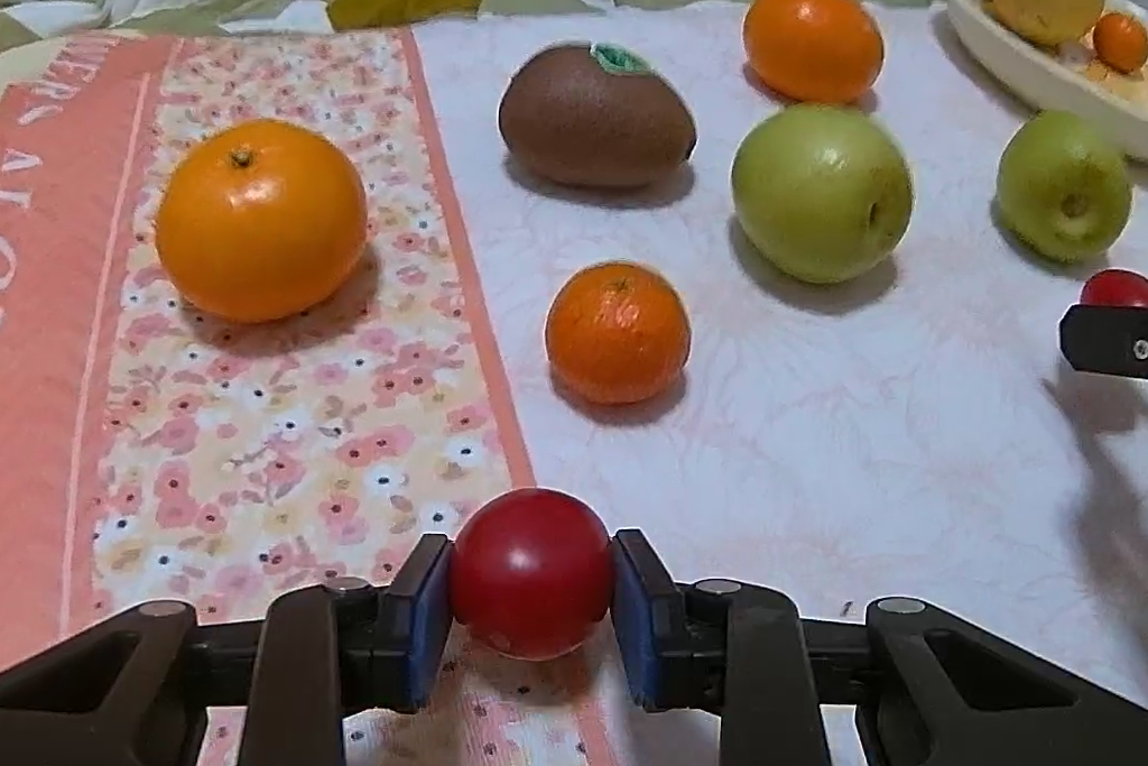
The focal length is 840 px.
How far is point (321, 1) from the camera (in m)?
0.72
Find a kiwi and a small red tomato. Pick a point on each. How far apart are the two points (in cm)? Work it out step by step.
Kiwi: pixel (588, 117), depth: about 25.0 cm
Small red tomato: pixel (531, 562), depth: about 13.8 cm
Offset in the image plane: about 11.0 cm
Depth offset = 25.0 - 13.8 = 11.2 cm
Distance = sqrt(offset in the image plane^2 + depth offset^2) = sqrt(11.0^2 + 11.2^2) = 15.7 cm
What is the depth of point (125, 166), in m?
0.27
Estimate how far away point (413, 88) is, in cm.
31.2
